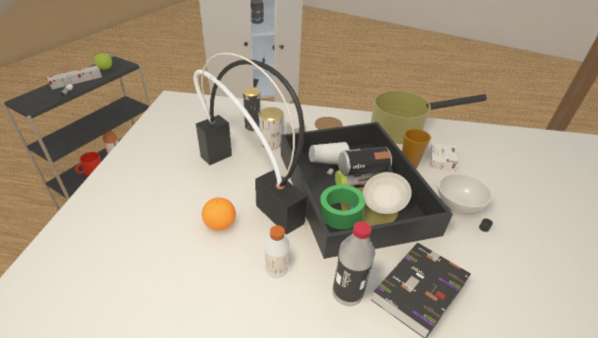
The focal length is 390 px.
Judge whether the book near (420, 289) lies more than 150 cm away from the camera.
A. No
B. Yes
=> A.
Measure the straight-line distance from the can near (251, 105) to the pot near (409, 109).
A. 52.7 cm
B. 110.4 cm
C. 230.9 cm
D. 25.2 cm
=> A.
Can you see whether the bowl near (463, 193) or the pot near (409, 109) is farther from the camera?
A. the bowl
B. the pot
=> B.
